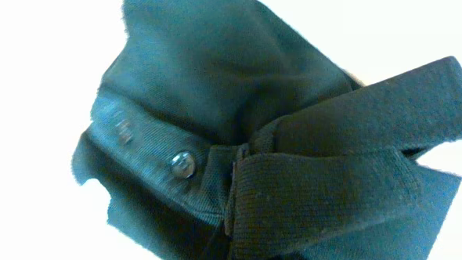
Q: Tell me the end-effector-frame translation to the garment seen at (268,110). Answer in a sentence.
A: It's 1.7 cm right, 2.0 cm up and 8.1 cm forward in the gripper's frame.
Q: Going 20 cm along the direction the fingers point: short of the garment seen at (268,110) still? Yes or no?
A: no
